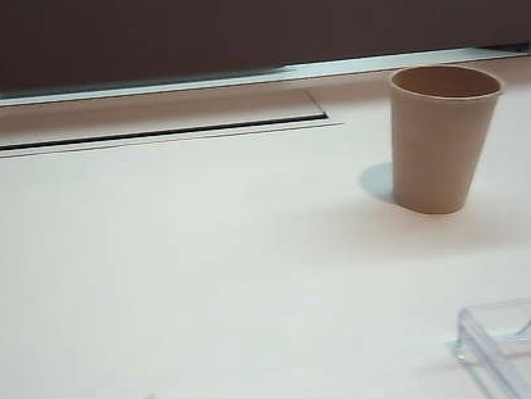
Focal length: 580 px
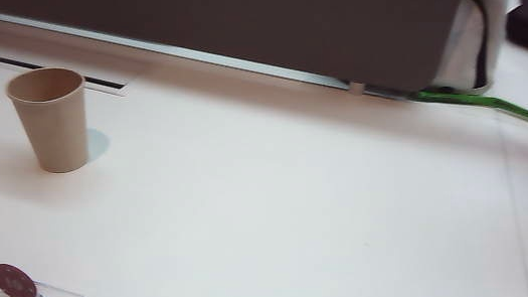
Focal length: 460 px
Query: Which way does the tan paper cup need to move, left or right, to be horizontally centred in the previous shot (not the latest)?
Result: Left
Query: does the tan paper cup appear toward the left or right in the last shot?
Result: Left
